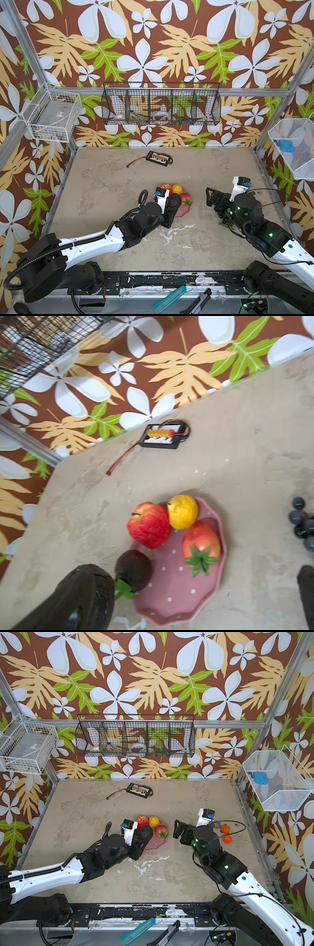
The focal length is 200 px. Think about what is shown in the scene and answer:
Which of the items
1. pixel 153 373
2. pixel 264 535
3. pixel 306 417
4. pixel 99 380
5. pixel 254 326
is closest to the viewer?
pixel 264 535

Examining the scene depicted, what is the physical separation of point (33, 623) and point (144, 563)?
289 mm

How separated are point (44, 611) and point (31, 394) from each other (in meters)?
0.76

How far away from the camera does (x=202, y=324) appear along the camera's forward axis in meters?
0.45

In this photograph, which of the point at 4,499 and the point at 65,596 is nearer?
the point at 65,596

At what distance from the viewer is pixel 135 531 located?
358mm

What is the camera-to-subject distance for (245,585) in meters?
0.28

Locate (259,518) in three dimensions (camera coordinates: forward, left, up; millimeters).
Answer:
(310, -168, -70)

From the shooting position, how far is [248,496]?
1.116ft

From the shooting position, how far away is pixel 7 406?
2.479 feet

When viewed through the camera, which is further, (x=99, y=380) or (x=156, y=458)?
(x=99, y=380)

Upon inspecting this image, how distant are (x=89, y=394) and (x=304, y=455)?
610mm

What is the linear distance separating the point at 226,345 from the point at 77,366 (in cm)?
40.5

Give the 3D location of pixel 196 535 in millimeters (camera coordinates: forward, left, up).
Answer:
(300, -61, -86)

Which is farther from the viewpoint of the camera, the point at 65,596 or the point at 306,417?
the point at 306,417

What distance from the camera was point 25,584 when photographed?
0.61m

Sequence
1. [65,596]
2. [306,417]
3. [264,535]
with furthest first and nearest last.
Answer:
[306,417] → [264,535] → [65,596]

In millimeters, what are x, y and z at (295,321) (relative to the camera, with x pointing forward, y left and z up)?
(403, -316, 325)

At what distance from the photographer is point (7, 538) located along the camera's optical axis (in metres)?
0.77

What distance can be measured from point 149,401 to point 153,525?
41.6cm

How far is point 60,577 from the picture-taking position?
0.54m

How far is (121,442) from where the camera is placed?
2.274 feet

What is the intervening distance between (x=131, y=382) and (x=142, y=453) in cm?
19.6
